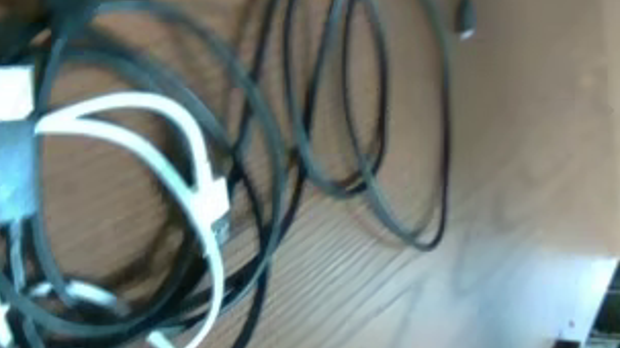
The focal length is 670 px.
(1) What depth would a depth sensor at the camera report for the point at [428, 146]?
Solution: 42.9 cm
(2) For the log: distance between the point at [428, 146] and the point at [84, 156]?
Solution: 26.3 cm
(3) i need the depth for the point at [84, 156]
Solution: 21.1 cm
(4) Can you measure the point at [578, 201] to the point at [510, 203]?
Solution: 23.4 cm
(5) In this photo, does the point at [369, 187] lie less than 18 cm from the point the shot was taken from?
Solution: no
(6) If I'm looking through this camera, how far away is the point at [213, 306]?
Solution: 23.2 cm
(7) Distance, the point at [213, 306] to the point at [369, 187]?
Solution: 15.1 cm
